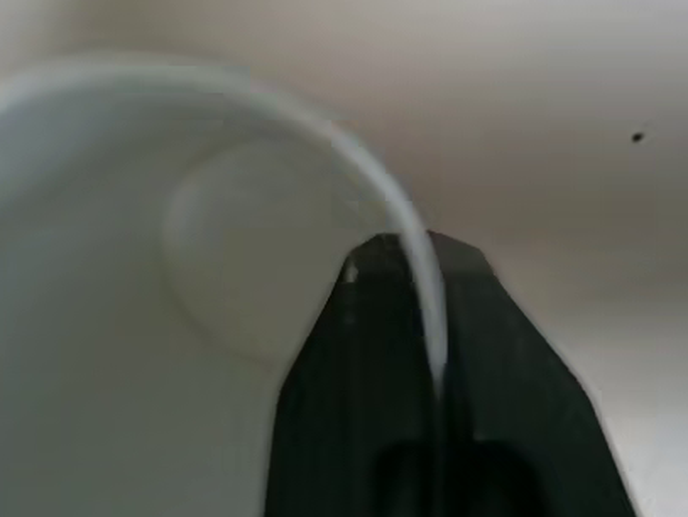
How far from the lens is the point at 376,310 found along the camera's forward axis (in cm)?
6.9

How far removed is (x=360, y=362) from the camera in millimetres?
64

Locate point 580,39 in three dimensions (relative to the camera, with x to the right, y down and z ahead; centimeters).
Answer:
(5.0, -4.6, 13.7)

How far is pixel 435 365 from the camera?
0.067m

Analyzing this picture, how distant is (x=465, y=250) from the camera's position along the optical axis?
0.249 feet

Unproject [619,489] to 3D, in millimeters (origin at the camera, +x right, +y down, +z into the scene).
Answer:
(24, 20, 60)

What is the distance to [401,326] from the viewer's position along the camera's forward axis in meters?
0.067

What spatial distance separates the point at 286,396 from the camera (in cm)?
6.4

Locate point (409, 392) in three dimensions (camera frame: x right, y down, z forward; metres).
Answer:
(0.006, 0.012, 0.062)

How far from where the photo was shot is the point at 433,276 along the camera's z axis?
7.2 centimetres

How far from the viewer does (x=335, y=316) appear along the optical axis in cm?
6.9

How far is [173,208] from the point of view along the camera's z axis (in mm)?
138
